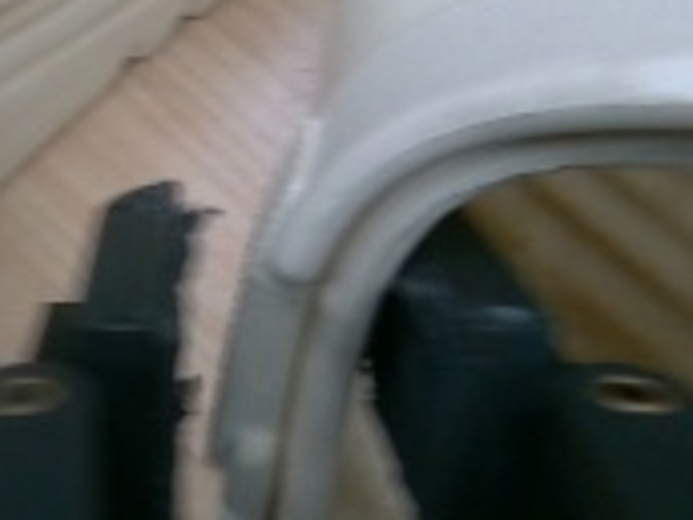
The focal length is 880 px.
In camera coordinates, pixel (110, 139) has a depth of 184 mm.
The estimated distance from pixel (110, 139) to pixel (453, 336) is 127 mm.
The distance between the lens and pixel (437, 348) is 77 mm.
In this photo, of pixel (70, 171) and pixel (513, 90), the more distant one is pixel (70, 171).
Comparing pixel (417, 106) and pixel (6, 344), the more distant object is pixel (6, 344).
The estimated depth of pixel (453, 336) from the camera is 77 mm.
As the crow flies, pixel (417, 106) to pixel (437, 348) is 21 mm.
